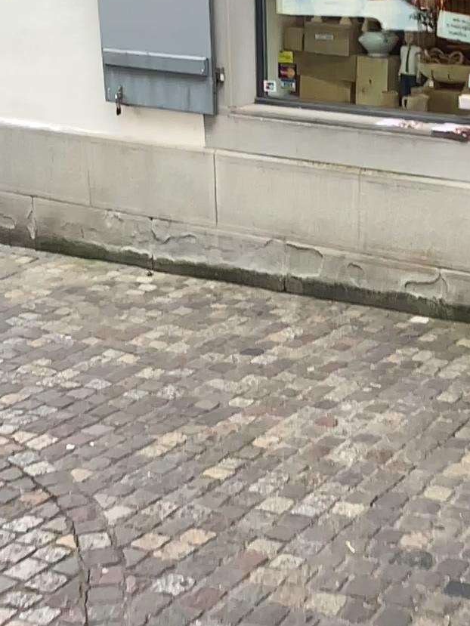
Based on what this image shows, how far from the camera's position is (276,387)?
457 cm

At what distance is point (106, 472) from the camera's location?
3.96 metres

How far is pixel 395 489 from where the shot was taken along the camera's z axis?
368cm

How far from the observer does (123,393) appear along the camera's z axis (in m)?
4.63

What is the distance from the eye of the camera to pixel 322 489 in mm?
3716
